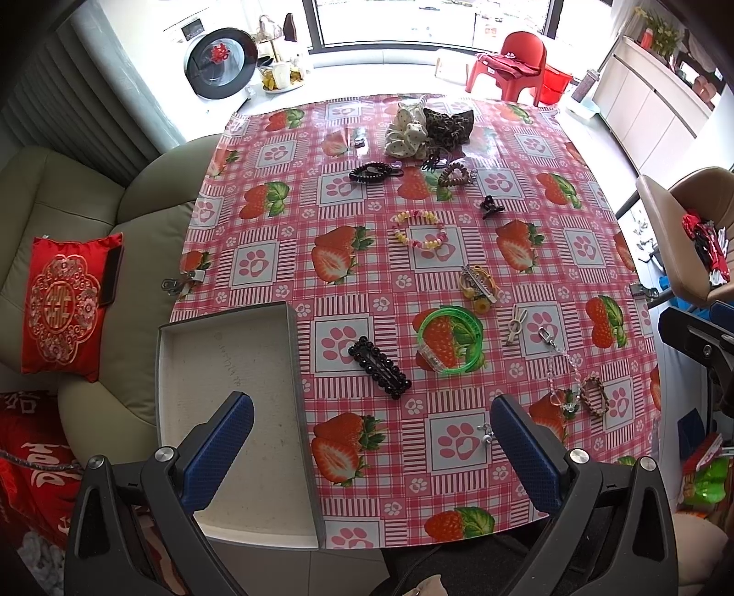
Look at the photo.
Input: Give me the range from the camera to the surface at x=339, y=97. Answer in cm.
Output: 138.6 cm
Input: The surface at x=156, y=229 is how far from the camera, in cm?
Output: 52.5 cm
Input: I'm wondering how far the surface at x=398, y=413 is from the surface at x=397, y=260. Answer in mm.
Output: 186 mm
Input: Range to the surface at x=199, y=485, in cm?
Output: 6.6 cm
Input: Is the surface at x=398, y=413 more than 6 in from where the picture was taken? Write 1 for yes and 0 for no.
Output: 1
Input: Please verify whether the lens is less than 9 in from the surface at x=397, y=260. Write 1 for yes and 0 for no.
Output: 0
